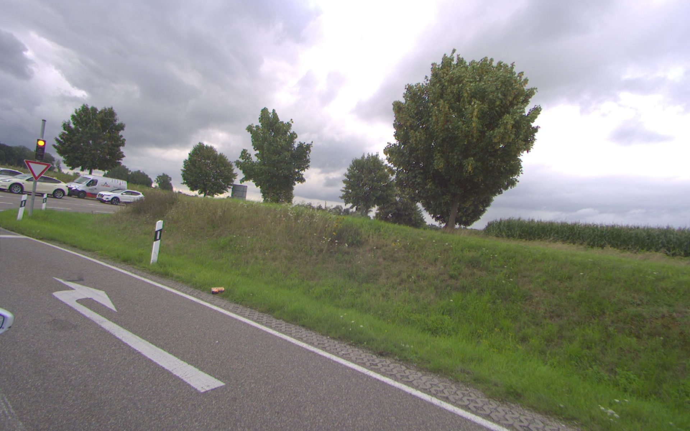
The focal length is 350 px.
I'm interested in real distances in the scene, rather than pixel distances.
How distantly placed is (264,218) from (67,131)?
46983mm

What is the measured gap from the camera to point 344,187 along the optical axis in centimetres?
4396

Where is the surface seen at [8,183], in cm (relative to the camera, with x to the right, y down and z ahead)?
(-2455, -290, 2573)

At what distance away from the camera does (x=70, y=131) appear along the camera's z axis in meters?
44.1

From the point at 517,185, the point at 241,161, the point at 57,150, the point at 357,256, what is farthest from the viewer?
the point at 57,150

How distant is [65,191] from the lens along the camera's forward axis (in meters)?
29.3

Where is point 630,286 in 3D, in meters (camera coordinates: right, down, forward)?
(4.68, 0.98, 5.85)

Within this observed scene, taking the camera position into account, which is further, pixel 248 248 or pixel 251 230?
pixel 251 230

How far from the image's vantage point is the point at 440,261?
791cm

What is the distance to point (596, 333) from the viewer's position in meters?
5.23

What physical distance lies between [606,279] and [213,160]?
2433 inches

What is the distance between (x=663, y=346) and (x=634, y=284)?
1.27 metres

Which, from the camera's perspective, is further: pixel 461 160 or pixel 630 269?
pixel 461 160

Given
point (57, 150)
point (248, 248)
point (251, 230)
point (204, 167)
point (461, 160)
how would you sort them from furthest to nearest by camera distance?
point (204, 167) > point (57, 150) > point (461, 160) > point (251, 230) > point (248, 248)

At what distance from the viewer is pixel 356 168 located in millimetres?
44419

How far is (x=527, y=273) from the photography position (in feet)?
22.2

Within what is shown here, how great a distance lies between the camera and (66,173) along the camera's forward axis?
52449 mm

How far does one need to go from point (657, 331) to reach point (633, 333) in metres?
0.29

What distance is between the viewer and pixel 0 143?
44.5ft

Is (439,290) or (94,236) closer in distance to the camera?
(439,290)

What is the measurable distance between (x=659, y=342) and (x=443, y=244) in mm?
4375

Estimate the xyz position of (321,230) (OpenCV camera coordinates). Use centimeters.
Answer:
(-74, 16, 1056)

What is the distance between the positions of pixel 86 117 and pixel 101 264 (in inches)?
1942
